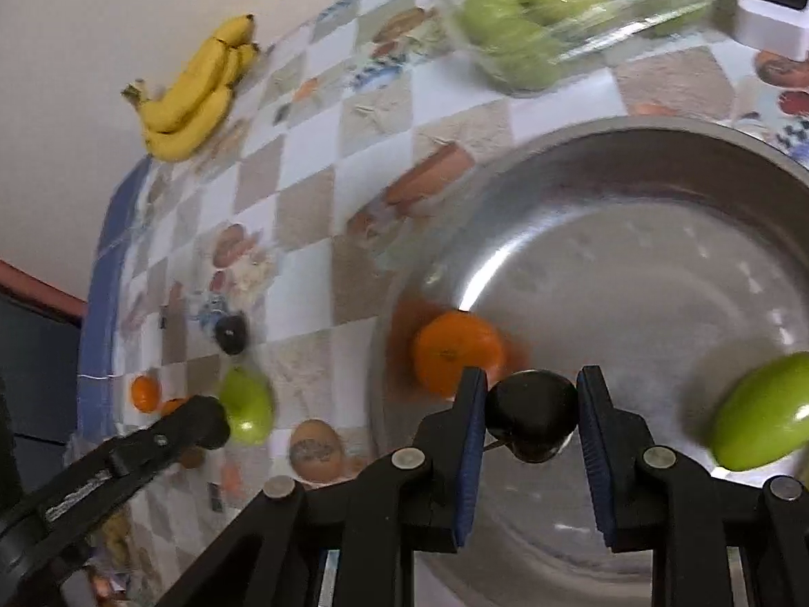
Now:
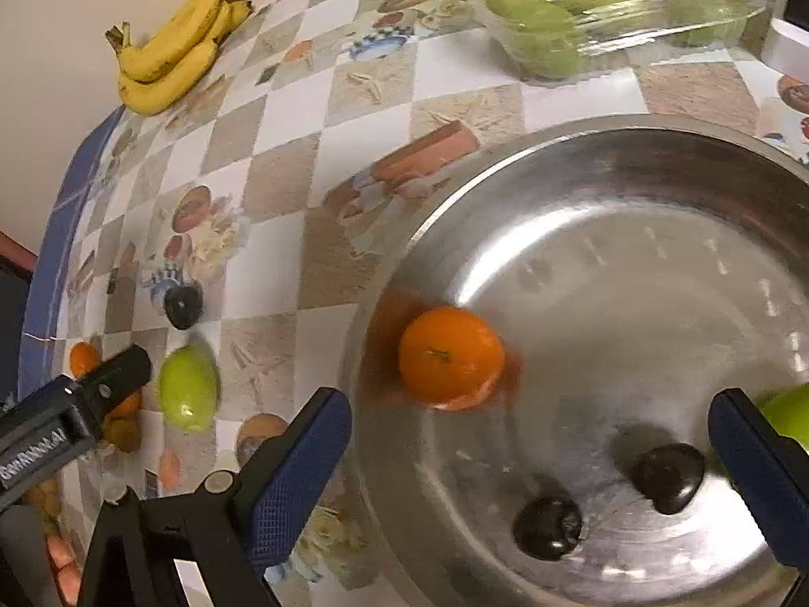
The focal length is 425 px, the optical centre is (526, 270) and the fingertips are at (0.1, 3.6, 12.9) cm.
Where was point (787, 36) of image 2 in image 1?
[755, 13]
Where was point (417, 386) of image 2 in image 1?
[430, 383]
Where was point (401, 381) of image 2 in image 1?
[417, 380]
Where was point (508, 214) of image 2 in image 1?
[501, 223]
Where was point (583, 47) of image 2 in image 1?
[558, 56]
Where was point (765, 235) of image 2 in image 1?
[741, 216]
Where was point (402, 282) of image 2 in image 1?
[413, 294]
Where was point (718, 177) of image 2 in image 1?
[690, 166]
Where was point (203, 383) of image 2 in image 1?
[258, 400]
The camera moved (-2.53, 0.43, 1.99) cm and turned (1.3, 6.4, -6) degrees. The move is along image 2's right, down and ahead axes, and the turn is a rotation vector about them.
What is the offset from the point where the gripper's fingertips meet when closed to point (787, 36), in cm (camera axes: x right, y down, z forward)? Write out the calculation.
Same point in image 1: (755, 13)
Lens distortion: too large to triangulate
Depth ≈ 18.3 cm
Right of the camera ≈ 15.1 cm
Down from the camera ≈ -13.5 cm
From the fingertips = (right, down, depth) - fingertips = (15.1, -13.5, 18.3) - (0.1, 3.6, 12.9) = (15.0, -17.1, 5.4) cm
Between the fingers? no
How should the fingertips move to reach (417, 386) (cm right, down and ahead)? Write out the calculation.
Same point in image 1: (430, 383)
Lens distortion: small
With the camera's turn undone = (430, 383) rotated by (-1.3, -6.4, 6) degrees = (365, 384)
Disparity in x = 365 - 417 = -52 px
Pixels from centre = 365 - 526 = -161 px
Depth = (focal length · move right - pixels from centre · move ahead) / disparity = (425 · (-2.53) - (-161) · 1.99) / (-52) = (-1075.25 - (-320.39)) / (-52) = -754.86 / (-52) = 14.5 cm
Right of the camera ≈ -3.9 cm
Down from the camera ≈ 4.2 cm
From the fingertips = (right, down, depth) - fingertips = (-3.9, 4.2, 14.5) - (0.1, 3.6, 12.9) = (-4.0, 0.6, 1.6) cm
Between the fingers? maybe
